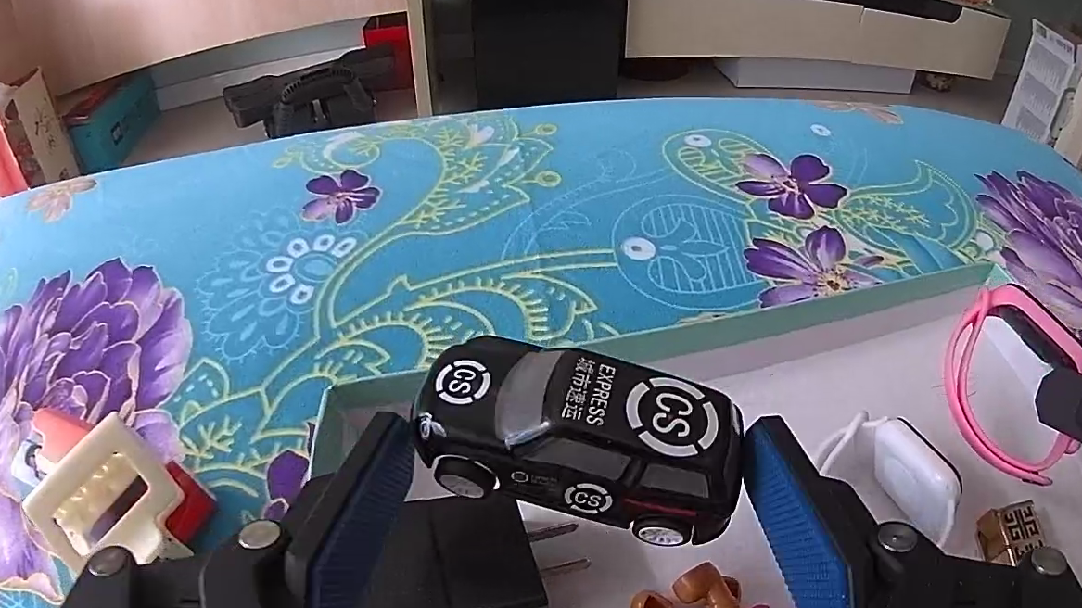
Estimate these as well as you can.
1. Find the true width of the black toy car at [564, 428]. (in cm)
3.3
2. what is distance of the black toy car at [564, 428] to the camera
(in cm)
10.3
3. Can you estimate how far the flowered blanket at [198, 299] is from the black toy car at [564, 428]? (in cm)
22.3
